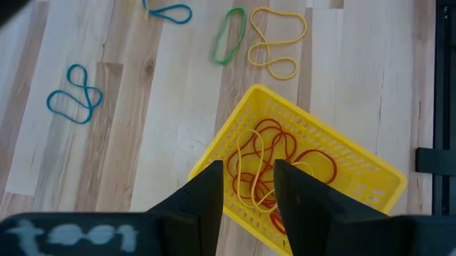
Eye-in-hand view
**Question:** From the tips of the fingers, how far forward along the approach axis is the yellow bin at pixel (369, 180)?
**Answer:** Close to 0.094 m.

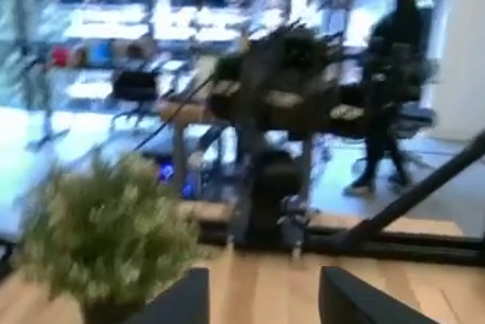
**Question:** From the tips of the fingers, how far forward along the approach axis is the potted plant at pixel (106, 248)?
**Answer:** Close to 0.304 m.

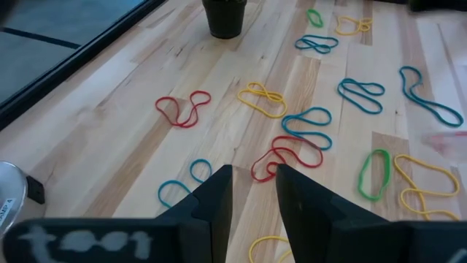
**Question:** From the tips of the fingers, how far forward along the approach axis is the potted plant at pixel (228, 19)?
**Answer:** Close to 0.388 m.

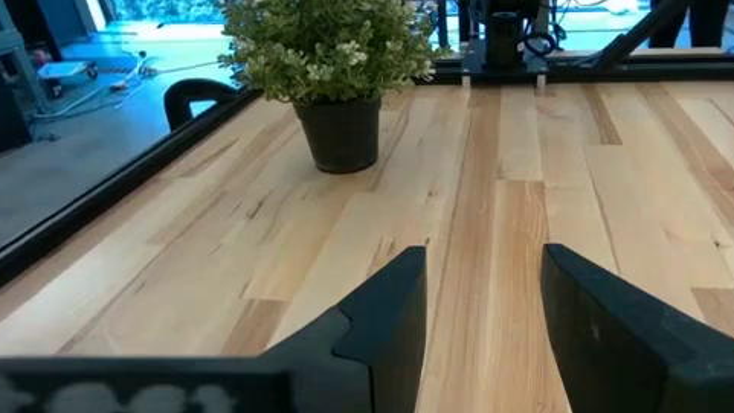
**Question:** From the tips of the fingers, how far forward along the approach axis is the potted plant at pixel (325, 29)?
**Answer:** Close to 0.314 m.

